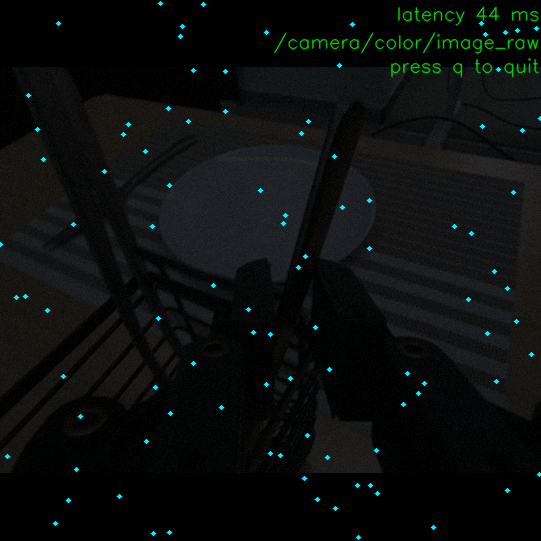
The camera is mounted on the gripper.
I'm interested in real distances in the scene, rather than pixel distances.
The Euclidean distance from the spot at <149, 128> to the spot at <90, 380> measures 37.9 cm.
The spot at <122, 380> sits 25.1 cm from the camera.
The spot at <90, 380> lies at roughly 25.4 cm from the camera.
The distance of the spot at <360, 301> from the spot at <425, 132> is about 183.0 cm.
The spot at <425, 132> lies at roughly 166.3 cm from the camera.
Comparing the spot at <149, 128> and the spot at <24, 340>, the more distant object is the spot at <149, 128>.
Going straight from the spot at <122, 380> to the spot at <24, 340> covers 9.6 cm.
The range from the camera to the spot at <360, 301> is 8.0 cm.
